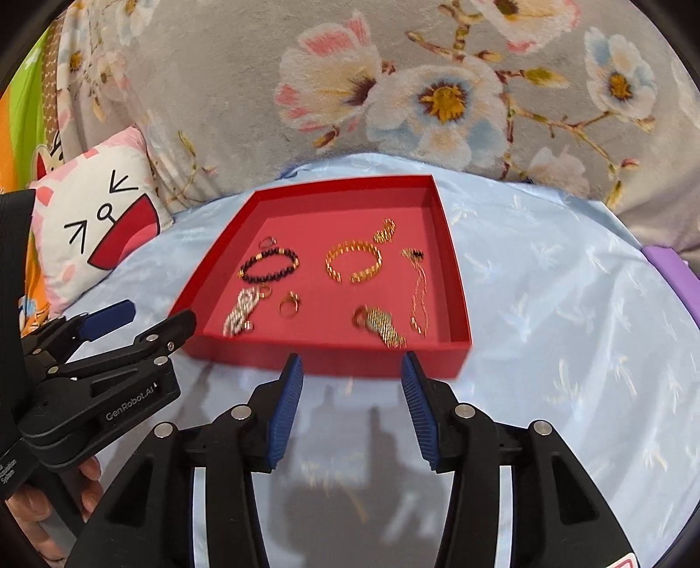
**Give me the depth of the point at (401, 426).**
Roughly 16.2 centimetres from the viewpoint.

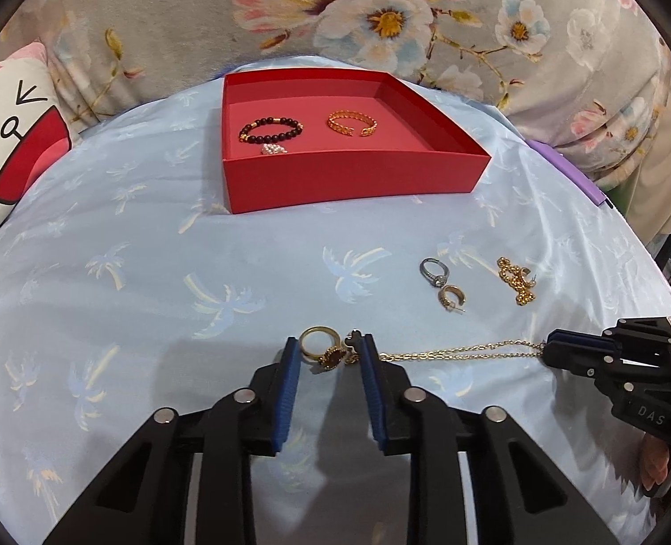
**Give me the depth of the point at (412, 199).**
Roughly 22.8 centimetres from the viewpoint.

